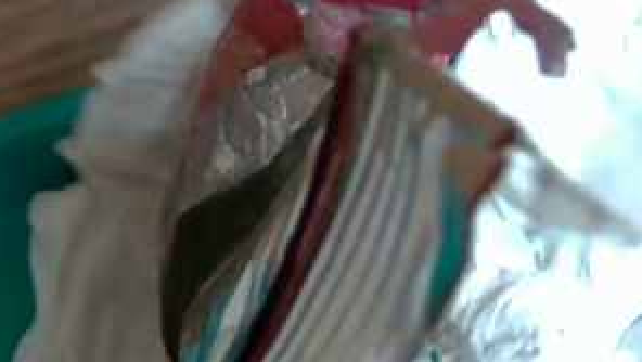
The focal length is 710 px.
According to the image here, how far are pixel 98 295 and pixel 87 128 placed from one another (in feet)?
0.092

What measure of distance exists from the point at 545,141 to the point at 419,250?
0.171 ft

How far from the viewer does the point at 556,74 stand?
10.6cm

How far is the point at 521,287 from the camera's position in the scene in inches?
4.10

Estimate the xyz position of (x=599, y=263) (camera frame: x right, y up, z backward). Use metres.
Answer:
(0.038, -0.011, -0.106)

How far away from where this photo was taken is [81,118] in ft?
0.365

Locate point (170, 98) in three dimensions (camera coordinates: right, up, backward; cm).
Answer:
(-2.5, 1.4, -11.4)

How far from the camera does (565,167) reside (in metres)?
0.105

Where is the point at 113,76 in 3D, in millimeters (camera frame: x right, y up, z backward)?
(-35, 17, -114)

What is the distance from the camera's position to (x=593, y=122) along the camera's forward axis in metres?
0.106

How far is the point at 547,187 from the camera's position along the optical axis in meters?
0.105

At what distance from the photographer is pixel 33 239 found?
119mm

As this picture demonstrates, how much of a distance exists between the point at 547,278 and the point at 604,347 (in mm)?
12

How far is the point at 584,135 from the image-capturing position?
10.6cm

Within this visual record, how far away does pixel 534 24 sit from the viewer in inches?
4.10
